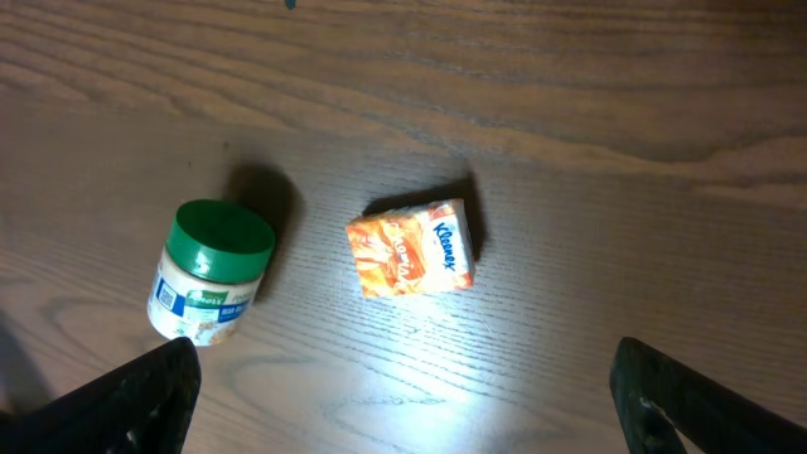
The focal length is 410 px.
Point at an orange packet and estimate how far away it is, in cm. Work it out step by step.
Position in the image: (410, 241)
Opposite edges: (356, 262), (469, 241)
Span in the image = sqrt((469 - 356)^2 + (262 - 241)^2) = 115 px
Actual span ≈ 7.3 cm
Distance = focal length * actual span / span in the image = 410 * 7.3 / 115 = 26.0 cm
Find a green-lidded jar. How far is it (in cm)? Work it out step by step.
Position in the image: (220, 244)
Opposite edges: (161, 256), (254, 291)
Span in the image = sqrt((254 - 161)^2 + (291 - 256)^2) = 99 px
Actual span ≈ 6.1 cm
Distance = focal length * actual span / span in the image = 410 * 6.1 / 99 = 25.3 cm
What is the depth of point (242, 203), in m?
0.307
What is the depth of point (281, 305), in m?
0.323
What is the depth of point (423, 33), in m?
0.241
